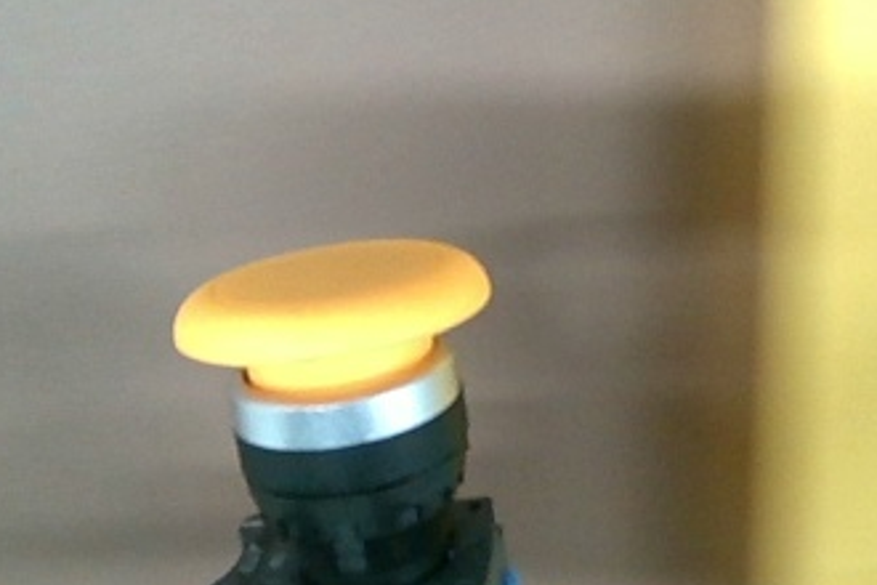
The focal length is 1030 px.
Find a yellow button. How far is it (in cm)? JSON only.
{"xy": [336, 320], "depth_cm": 12.4}
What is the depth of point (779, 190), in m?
0.22
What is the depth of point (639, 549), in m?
0.24
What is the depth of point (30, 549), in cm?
22.8
